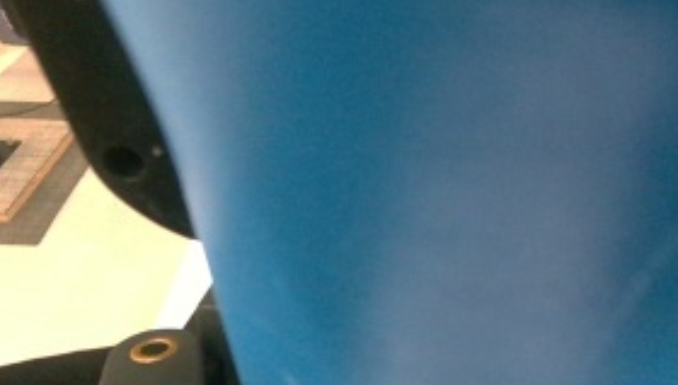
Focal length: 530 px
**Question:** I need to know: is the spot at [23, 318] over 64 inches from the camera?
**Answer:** no

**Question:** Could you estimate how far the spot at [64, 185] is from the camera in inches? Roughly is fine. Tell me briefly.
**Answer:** The camera is 53 inches from the spot at [64, 185].

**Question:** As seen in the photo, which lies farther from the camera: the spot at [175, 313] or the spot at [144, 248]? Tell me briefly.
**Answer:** The spot at [144, 248] is farther.

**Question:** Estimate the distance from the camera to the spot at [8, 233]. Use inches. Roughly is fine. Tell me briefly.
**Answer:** Close to 48 inches.

